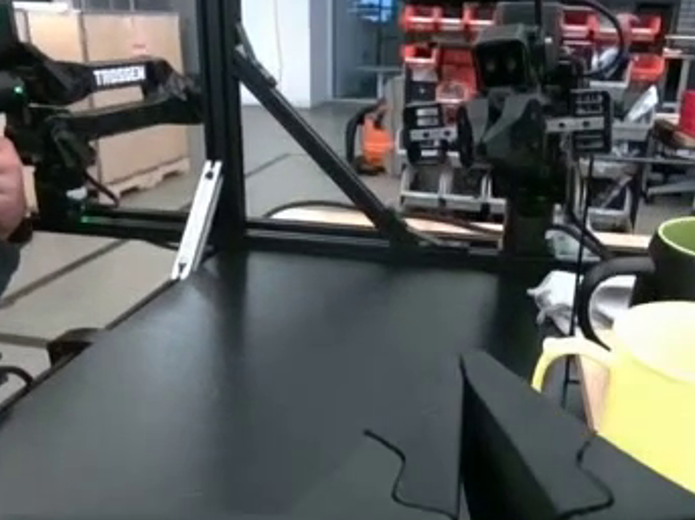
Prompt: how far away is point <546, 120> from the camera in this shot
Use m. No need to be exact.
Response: Maybe 0.55 meters.

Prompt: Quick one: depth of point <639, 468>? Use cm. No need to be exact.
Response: Around 6 centimeters.

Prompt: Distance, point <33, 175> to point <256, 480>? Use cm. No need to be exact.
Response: Close to 60 centimeters.

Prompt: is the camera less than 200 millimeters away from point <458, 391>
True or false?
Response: True

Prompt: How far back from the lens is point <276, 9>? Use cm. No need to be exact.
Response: It's about 440 centimeters away.

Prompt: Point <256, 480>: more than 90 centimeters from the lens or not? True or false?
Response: False

